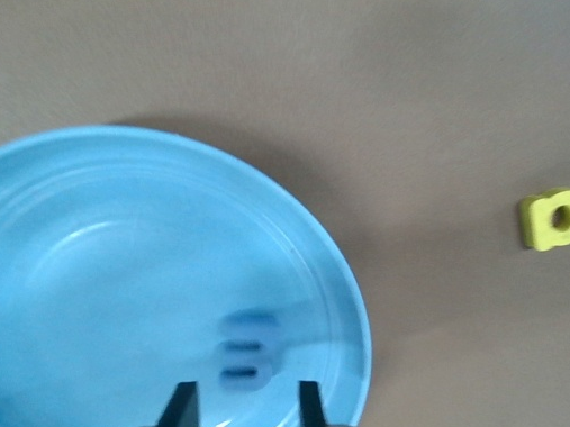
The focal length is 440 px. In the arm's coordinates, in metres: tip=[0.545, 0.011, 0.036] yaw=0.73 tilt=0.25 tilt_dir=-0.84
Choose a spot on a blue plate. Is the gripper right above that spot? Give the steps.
Blue plate: pixel (106, 264)
Going straight down, the gripper lands at: (252, 355)
Gap right in the image ~ -0.061 m
Gap up in the image ~ 0.044 m
Image right, in the arm's axes = (cos(yaw), sin(yaw)) = (cos(0.73), sin(0.73)) = (0.745, 0.667)
Image up, in the arm's axes = (-sin(yaw), cos(yaw)) = (-0.667, 0.745)
Move = gap right * image right + gap up * image up = -0.061 * (0.745, 0.667) + 0.044 * (-0.667, 0.745) = (-0.075, -0.008) m
New position = tip + move = (0.545, 0.011) + (-0.075, -0.008) = (0.470, 0.003) m
Distance to move = sqrt((-0.075)**2 + (-0.008)**2) = 0.075 m
Lined up (within 0.02 m)? 0.075 >= 0.02, so no
